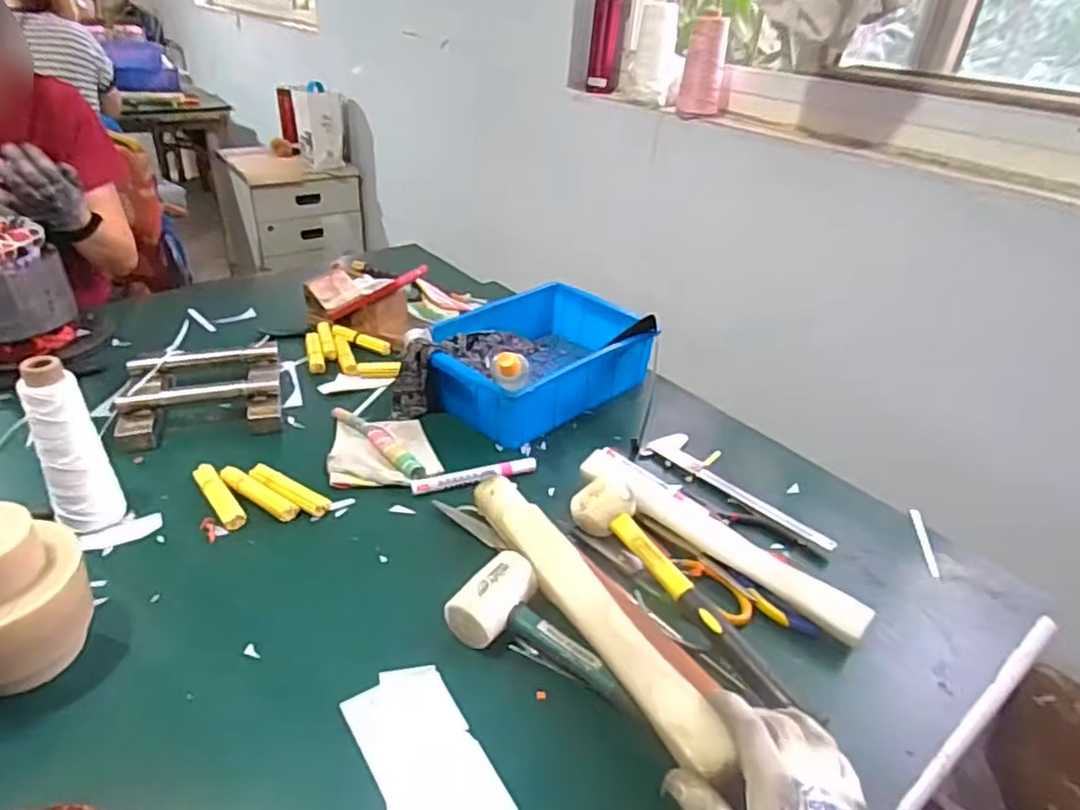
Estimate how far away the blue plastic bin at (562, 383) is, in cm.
89.4
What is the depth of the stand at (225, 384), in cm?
82.8
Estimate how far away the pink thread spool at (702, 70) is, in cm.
123.1
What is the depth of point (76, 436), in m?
0.584
